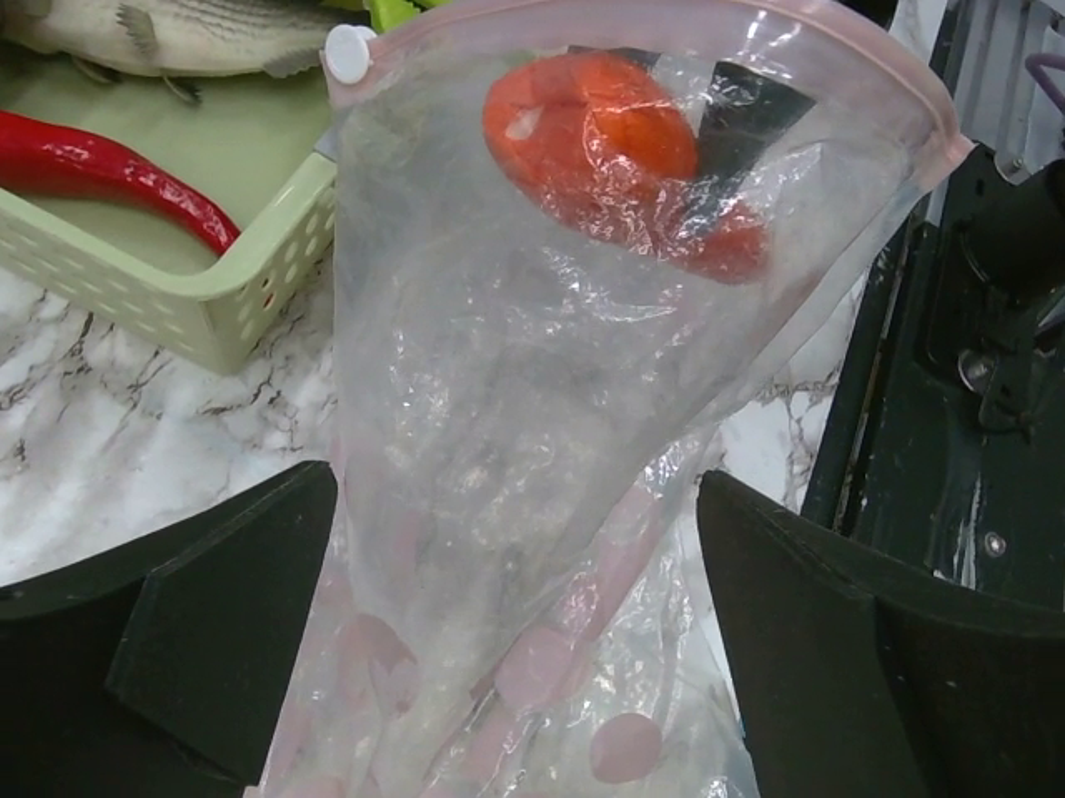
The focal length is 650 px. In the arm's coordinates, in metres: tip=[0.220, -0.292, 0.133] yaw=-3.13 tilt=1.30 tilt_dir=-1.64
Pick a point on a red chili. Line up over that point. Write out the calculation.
Red chili: pixel (45, 158)
Going straight down, the gripper lands at: (441, 572)
Offset right in the image ≈ -0.157 m
Offset up in the image ≈ 0.135 m
Image right, in the arm's axes = (cos(yaw), sin(yaw)) = (cos(-3.13), sin(-3.13)) = (-1.000, -0.012)
Image up, in the arm's axes = (-sin(yaw), cos(yaw)) = (0.012, -1.000)
Move = offset right × image right + offset up × image up = -0.157 × (-1.000, -0.012) + 0.135 × (0.012, -1.000) = (0.159, -0.133) m
Goal = tip + move = (0.220, -0.292) + (0.159, -0.133) = (0.379, -0.425) m
Length of the move = √(0.159² + (-0.133)²) = 0.207 m
Lined up before the move (within 0.02 m)? 0.207 ≥ 0.02, so no
